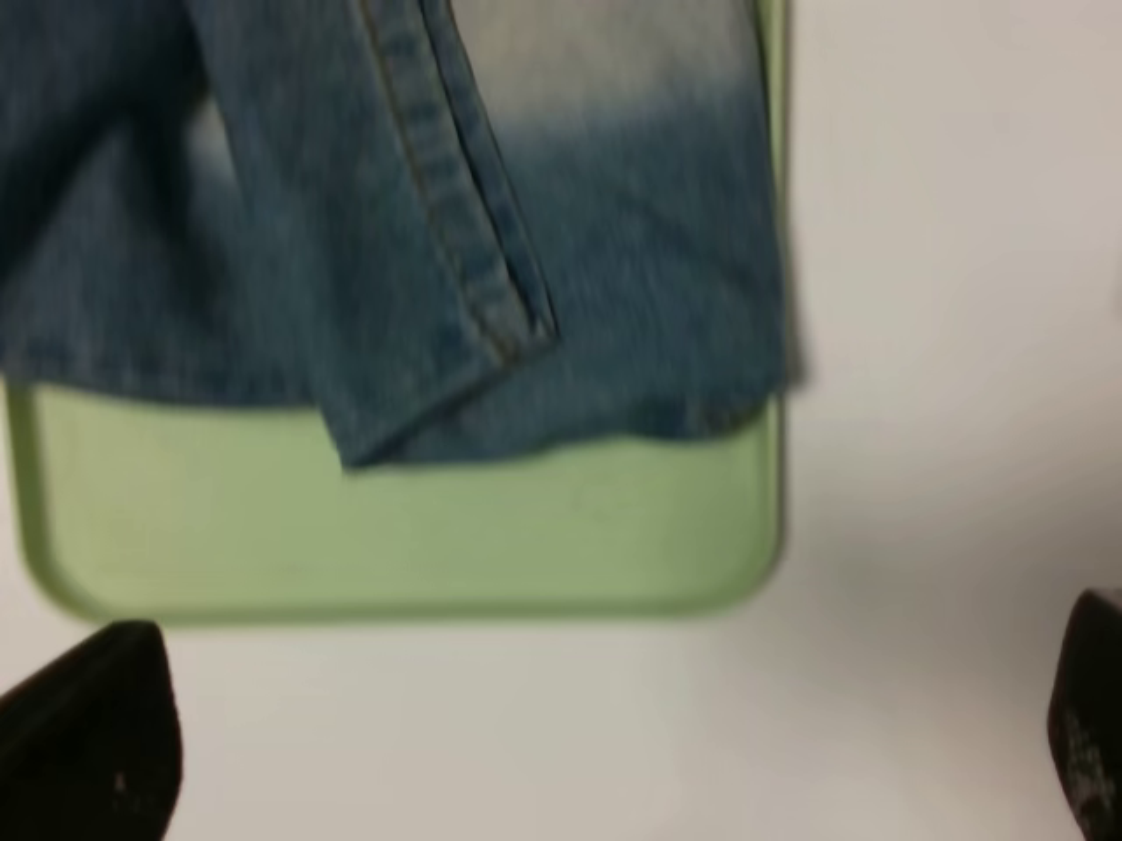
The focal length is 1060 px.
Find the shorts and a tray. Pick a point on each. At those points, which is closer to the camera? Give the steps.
Shorts: at (493, 228), depth ≈ 32.6 cm
Tray: at (440, 544), depth ≈ 36.6 cm
Compare the depths: 32.6 < 36.6
Answer: shorts
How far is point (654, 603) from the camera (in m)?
0.36
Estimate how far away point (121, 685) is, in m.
0.11
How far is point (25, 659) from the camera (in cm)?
38.4
